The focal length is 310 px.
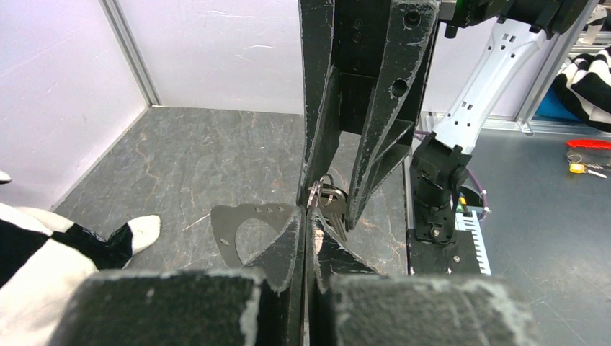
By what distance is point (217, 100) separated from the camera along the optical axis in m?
0.903

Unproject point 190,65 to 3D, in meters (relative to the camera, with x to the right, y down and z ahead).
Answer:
(-0.324, -0.293, 0.837)

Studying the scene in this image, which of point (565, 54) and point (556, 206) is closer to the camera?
point (556, 206)

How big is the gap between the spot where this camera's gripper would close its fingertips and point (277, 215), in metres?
0.460

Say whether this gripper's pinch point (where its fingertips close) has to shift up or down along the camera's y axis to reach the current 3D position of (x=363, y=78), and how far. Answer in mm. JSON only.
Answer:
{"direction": "up", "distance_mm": 77}

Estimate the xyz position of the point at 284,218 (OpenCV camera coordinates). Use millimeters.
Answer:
(-49, 84, 595)

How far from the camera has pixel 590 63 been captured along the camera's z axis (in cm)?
71.5

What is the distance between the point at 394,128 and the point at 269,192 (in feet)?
1.560

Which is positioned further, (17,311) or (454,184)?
(454,184)

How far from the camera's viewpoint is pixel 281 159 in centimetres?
71.3

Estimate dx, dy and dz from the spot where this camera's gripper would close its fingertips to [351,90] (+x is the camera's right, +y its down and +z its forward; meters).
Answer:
(0.029, -0.072, 0.051)

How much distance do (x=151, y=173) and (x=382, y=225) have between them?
51.5 centimetres

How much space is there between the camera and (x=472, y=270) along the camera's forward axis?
1.652 ft

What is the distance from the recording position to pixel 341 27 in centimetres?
17.6

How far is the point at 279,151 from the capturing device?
736 mm

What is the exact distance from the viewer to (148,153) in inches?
29.41

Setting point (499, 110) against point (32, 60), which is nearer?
point (32, 60)

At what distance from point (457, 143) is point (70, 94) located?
0.794m

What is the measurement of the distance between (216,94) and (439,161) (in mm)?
648

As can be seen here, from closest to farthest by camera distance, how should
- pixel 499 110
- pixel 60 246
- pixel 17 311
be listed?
pixel 17 311
pixel 60 246
pixel 499 110

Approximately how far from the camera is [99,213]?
2.035ft

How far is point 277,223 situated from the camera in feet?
1.925

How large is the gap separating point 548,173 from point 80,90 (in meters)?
1.044

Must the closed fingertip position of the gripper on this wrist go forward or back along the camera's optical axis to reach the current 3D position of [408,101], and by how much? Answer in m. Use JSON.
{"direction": "forward", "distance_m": 0.039}

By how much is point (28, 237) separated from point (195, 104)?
0.594 m

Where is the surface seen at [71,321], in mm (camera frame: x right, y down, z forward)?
(-24, 15, 31)

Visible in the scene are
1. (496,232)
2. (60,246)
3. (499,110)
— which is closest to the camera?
(60,246)
